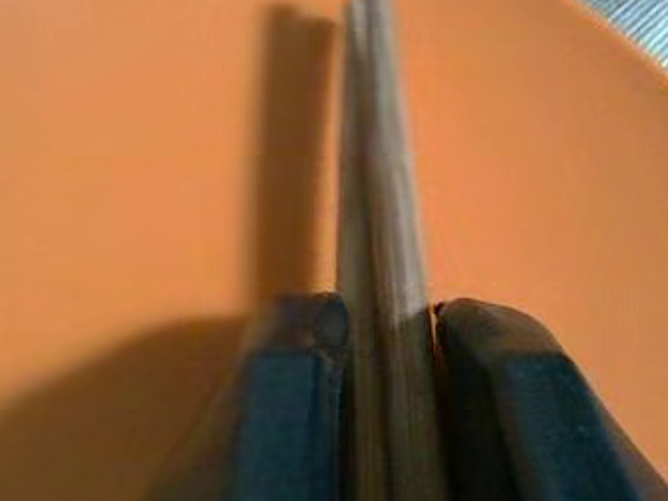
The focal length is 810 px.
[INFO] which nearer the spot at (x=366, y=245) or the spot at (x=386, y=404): spot at (x=386, y=404)
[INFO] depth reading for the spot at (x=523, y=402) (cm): 7
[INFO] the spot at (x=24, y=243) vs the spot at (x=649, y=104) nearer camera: spot at (x=24, y=243)
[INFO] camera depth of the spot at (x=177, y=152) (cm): 12
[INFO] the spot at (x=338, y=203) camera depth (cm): 12
